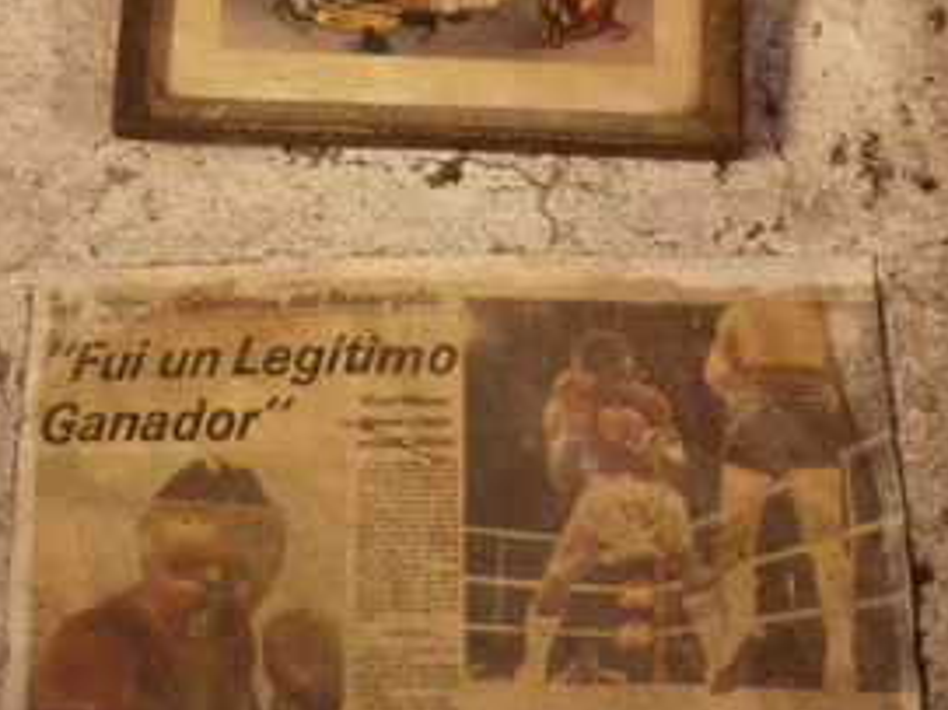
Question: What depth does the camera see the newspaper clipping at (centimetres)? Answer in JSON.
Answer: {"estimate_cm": 71.3}

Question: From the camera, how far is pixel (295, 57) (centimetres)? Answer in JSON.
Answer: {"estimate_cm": 75.7}

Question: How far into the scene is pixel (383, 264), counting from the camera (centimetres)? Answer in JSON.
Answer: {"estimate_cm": 74.7}

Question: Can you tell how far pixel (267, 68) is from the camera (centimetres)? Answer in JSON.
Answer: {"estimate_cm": 75.5}

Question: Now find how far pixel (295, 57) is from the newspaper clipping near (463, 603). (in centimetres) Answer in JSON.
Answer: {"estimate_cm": 21.5}

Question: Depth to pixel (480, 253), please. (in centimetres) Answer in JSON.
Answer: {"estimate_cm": 74.9}

